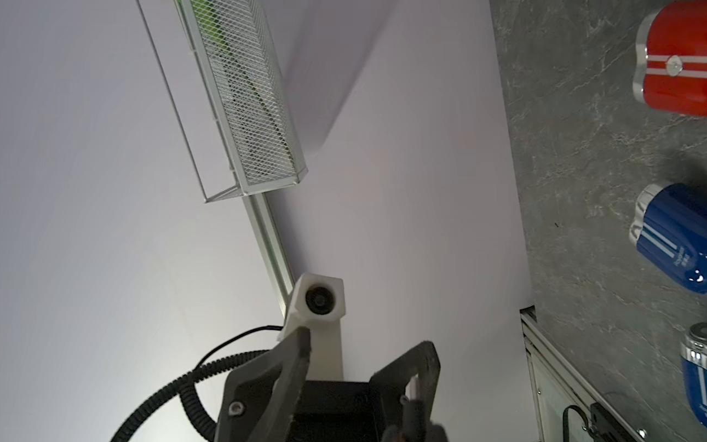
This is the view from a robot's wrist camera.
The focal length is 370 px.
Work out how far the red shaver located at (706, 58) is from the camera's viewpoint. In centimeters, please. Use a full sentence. The camera is separated from the red shaver located at (706, 58) by 16.6 cm.
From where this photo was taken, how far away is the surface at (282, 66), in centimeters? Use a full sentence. Measured from the camera, the surface at (282, 66) is 55.8 cm away.
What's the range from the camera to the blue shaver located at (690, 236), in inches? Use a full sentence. The blue shaver located at (690, 236) appears at a camera distance of 7.9 in.
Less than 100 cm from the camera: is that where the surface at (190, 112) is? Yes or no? Yes
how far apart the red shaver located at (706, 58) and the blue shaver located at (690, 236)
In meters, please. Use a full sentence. The 3D distance between the red shaver located at (706, 58) and the blue shaver located at (690, 236) comes to 0.097 m.
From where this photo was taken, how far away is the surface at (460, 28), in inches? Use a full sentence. Along the camera's viewing axis, the surface at (460, 28) is 20.9 in out.
